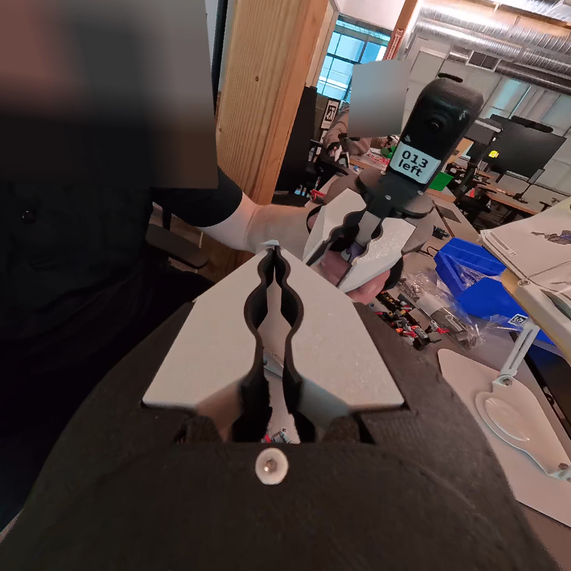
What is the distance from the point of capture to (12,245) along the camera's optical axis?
0.27 meters

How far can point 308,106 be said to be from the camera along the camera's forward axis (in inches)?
59.73

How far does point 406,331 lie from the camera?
1.500 ft

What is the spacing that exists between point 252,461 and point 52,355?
16.40 inches

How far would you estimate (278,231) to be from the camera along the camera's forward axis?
483mm

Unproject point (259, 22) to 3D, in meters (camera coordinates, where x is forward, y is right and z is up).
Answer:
(0.622, -0.061, 0.618)

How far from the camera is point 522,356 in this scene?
443 mm

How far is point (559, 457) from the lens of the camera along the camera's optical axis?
0.40 metres

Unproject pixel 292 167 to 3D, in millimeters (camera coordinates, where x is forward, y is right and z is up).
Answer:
(1571, 41, 688)

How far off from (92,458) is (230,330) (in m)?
0.04

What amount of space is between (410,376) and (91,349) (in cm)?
44.0

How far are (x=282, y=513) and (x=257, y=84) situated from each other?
2.795ft

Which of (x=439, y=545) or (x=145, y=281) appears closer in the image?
(x=439, y=545)

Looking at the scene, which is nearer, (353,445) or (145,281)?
(353,445)

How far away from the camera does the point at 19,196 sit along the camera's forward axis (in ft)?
0.88

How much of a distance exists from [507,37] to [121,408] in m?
7.39

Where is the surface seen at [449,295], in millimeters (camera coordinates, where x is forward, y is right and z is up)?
(642, 371, -21)

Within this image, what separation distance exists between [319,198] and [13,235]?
83.4cm

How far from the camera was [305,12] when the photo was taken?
59.6 centimetres

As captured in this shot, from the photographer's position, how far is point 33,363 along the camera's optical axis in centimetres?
33.1
